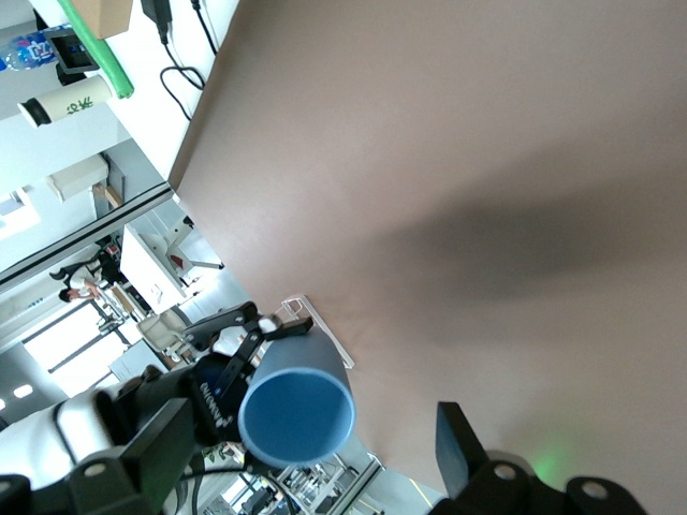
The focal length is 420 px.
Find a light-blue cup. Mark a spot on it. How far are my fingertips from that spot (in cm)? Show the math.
Where the fingertips would meet: pixel (318, 410), depth ≈ 16.4 cm
Light-blue cup: pixel (296, 413), depth ≈ 33.8 cm
Forward = object depth - fingertip depth = 33.8 - 16.4 = 17.4 cm
Right of the fingertips ≈ -3.0 cm
Down from the fingertips ≈ 6.6 cm
Straight-line distance = √(forward² + right² + down²) = √(17.4² + (-3.0)² + 6.6²) = 18.8 cm
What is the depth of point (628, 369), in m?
0.47
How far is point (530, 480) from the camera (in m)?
0.10
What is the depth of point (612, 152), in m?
0.35
